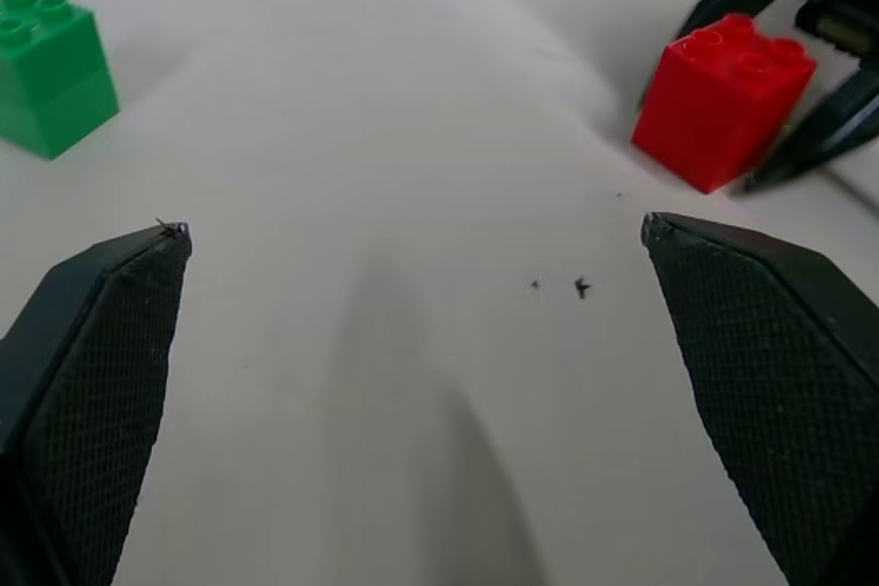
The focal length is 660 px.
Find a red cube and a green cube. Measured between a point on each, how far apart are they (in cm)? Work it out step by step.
Red cube: pixel (726, 87), depth ≈ 17.5 cm
Green cube: pixel (25, 50), depth ≈ 18.2 cm
Offset in the image plane ≈ 19.1 cm
Depth offset = 18.2 - 17.5 = 0.7 cm
Straight-line distance = sqrt(offset in the image plane^2 + depth offset^2) = sqrt(19.1^2 + 0.7^2) = 19.1 cm
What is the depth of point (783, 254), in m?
0.076
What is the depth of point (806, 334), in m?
0.066
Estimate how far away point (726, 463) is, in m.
0.081
